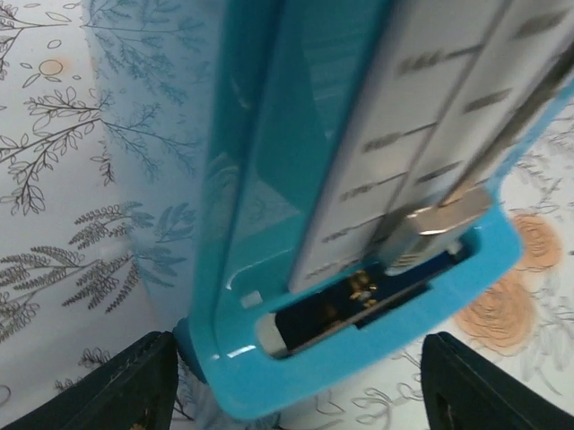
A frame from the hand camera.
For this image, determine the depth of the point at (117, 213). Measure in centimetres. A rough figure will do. 15 centimetres.
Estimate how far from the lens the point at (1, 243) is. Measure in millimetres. 133 millimetres.
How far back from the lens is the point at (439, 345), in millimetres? 84 millimetres.
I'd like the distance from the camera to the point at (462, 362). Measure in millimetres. 74 millimetres.
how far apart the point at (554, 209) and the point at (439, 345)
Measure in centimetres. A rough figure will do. 14 centimetres.
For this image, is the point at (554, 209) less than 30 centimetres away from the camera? Yep.
